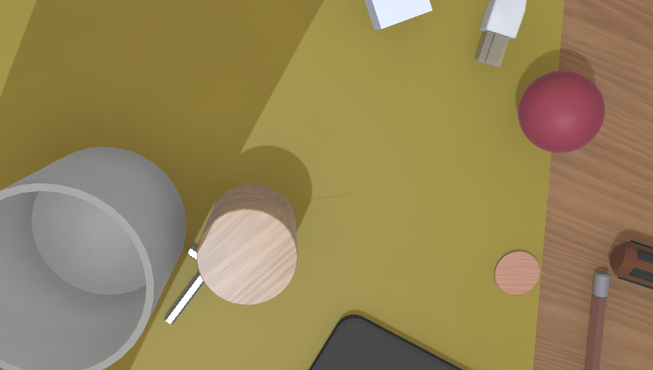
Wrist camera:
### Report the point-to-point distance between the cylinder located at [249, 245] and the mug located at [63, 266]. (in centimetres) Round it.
roughly 11 centimetres

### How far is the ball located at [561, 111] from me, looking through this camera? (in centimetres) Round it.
roughly 31 centimetres

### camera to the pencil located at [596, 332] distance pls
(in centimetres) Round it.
roughly 37 centimetres

